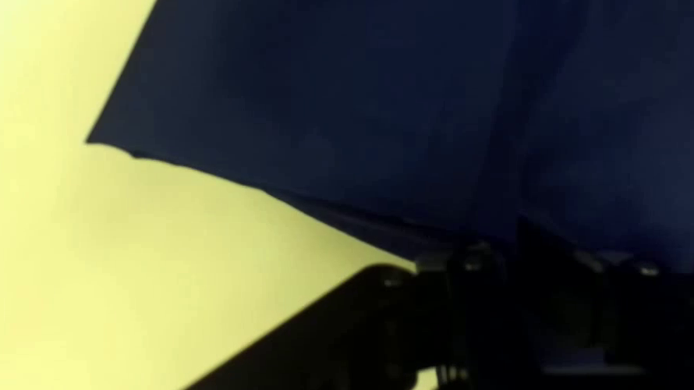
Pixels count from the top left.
Q: how far away is point column 368, row 40 from the camera in this shot
A: About 16.7 cm.
Q: how far away is point column 297, row 380 from the camera in this shot
A: About 9.4 cm.
Q: how far away is point column 229, row 253 from the camera in this shot
A: About 21.8 cm.
